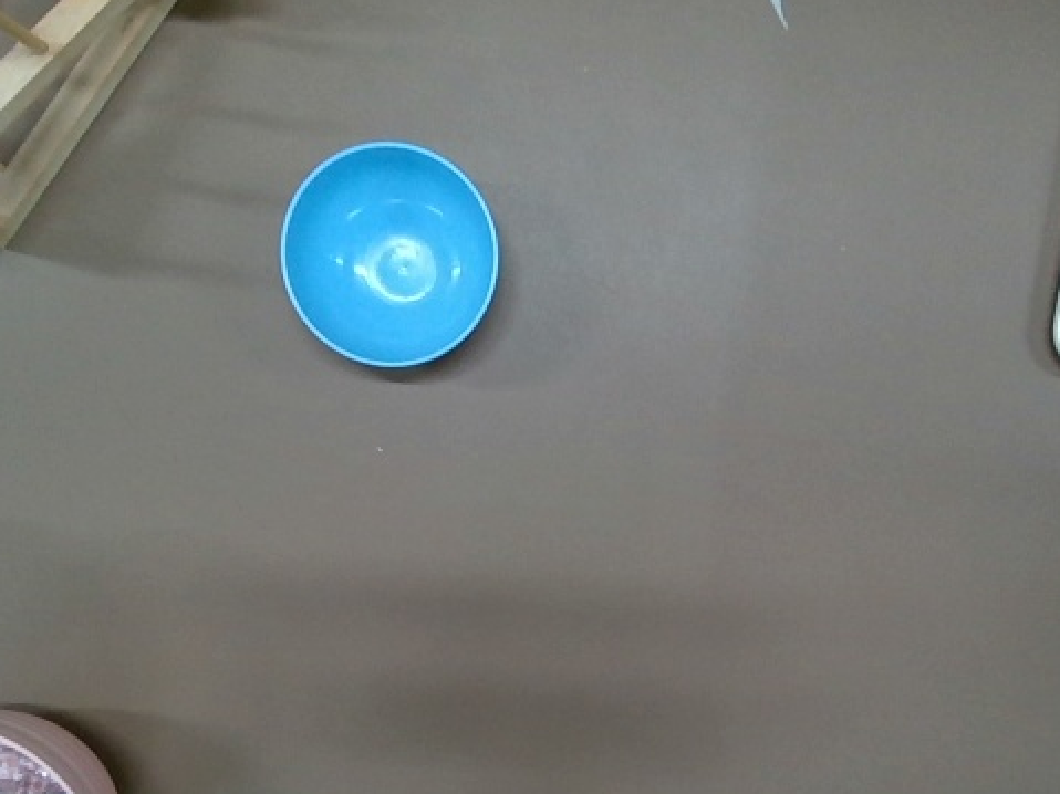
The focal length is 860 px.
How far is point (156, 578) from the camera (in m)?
0.61
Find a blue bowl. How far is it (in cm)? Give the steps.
Location: (388, 228)
Edges: (389, 142), (389, 366)
Size in pixels = 366 - 142 = 224 px
Real size ~ 13.5 cm
Distance = focal length * real size / size in pixels = 860 * 13.5 / 224 = 51.8 cm
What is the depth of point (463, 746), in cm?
63.3
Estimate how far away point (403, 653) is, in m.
0.62
